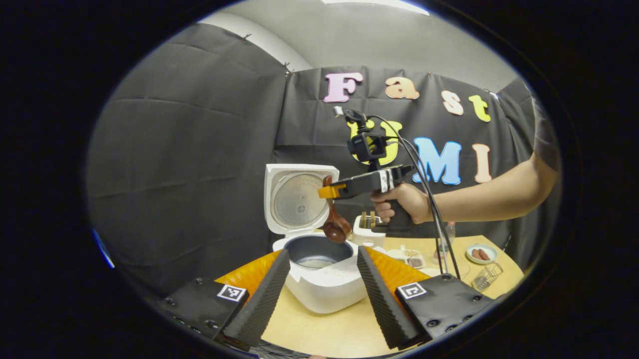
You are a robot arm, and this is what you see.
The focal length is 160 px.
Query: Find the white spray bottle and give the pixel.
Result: I don't see any white spray bottle in this image.
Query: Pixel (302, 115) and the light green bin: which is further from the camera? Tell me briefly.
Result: I can't see the light green bin here.
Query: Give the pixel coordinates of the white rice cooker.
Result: (327, 289)
